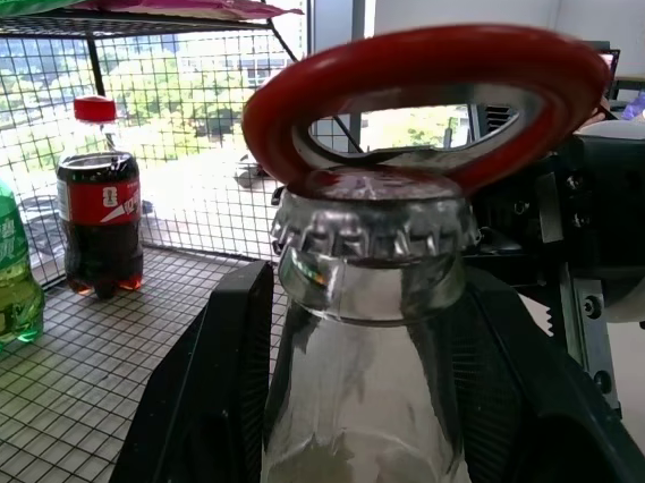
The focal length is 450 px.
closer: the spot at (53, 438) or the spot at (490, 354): the spot at (490, 354)
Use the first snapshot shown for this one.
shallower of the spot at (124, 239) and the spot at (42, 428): the spot at (42, 428)
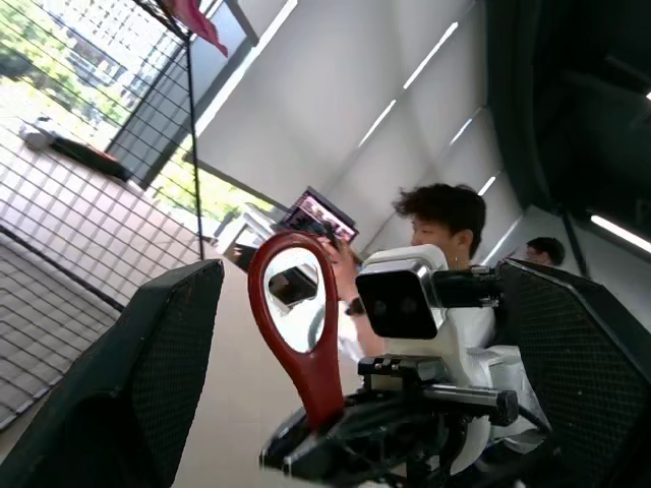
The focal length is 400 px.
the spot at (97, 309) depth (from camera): 0.303 m
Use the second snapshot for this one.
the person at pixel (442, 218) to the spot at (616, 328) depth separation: 0.874 m
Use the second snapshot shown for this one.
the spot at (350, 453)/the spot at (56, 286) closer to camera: the spot at (350, 453)
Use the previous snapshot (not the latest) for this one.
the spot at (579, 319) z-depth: 0.128 m
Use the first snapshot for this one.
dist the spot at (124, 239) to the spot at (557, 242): 0.318 m
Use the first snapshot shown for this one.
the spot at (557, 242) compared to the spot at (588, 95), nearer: the spot at (588, 95)
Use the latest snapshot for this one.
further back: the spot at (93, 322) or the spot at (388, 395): the spot at (93, 322)
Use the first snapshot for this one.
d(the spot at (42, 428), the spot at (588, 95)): 0.290 m
